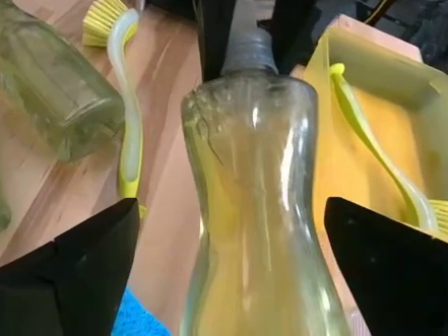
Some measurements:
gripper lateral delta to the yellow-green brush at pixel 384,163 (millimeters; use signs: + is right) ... 191
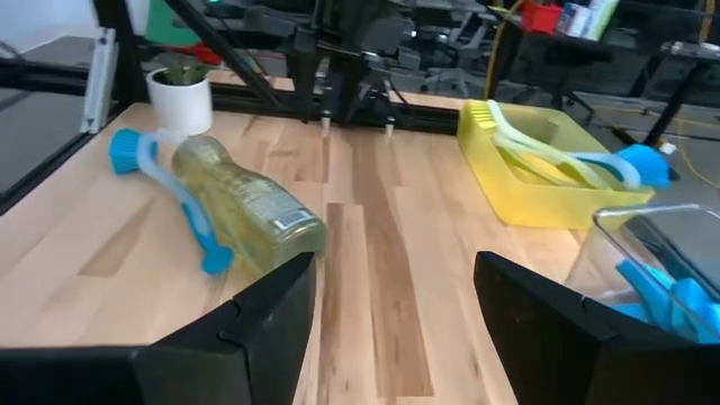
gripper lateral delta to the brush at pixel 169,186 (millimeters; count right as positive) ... -230
